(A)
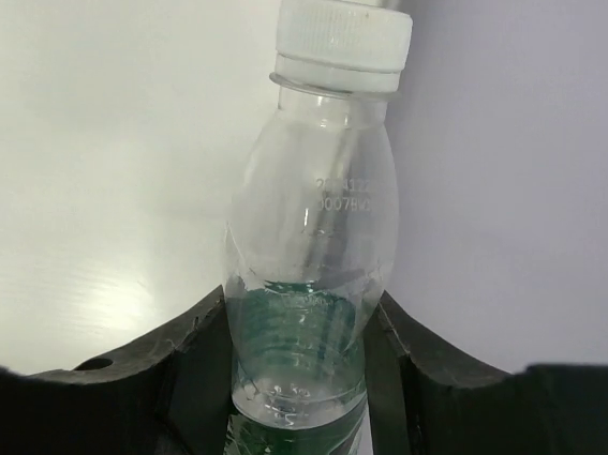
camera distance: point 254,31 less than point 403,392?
No.

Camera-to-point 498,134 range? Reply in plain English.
Measured from the camera, point 498,134 is 279 millimeters away.

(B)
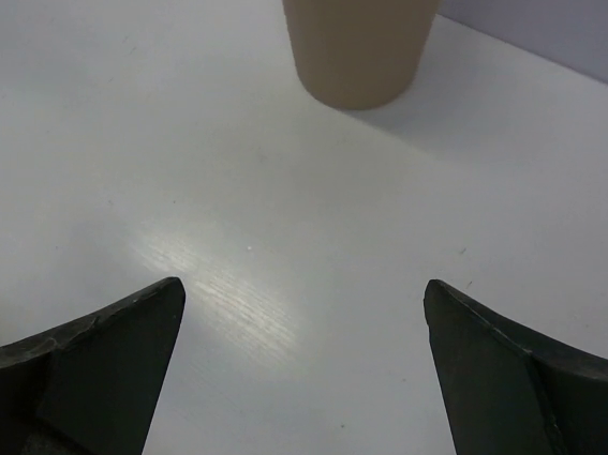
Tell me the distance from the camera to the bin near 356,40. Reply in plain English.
The z-distance from the camera to the bin near 356,40 is 408 millimeters.

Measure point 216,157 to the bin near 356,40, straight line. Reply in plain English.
The 3D distance between point 216,157 and the bin near 356,40 comes to 217 millimeters.

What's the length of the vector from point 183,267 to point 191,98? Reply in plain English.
The distance of point 183,267 from point 191,98 is about 231 millimeters.

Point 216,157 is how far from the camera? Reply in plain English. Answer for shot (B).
The distance between the lens and point 216,157 is 520 millimeters.

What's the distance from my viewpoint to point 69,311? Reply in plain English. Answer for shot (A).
The camera sees point 69,311 at a depth of 269 millimeters.

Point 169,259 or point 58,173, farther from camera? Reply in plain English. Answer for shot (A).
Ranking point 169,259 and point 58,173 by depth, the farther comes out as point 169,259.

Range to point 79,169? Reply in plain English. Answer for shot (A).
In camera coordinates, point 79,169 has a depth of 253 millimeters.

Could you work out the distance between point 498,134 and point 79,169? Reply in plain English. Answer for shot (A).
distance from point 498,134 to point 79,169 is roughly 267 millimeters

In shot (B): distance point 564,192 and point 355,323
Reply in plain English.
In the real scene, point 564,192 and point 355,323 are separated by 284 millimeters, point to point.

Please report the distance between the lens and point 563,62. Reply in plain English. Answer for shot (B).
In camera coordinates, point 563,62 has a depth of 531 millimeters.

